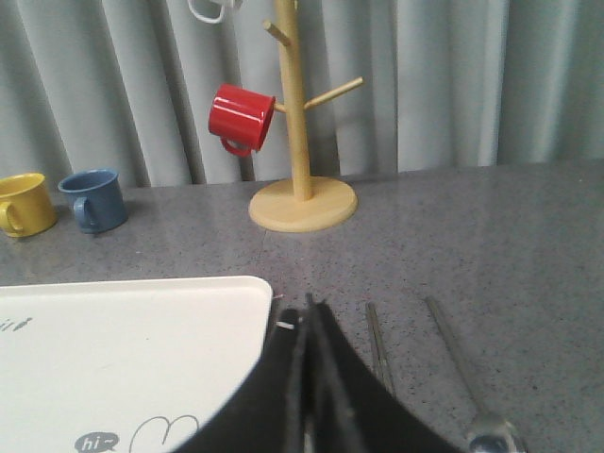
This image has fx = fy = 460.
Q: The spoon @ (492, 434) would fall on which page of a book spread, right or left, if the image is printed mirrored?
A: left
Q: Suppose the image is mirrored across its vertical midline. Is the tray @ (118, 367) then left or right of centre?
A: right
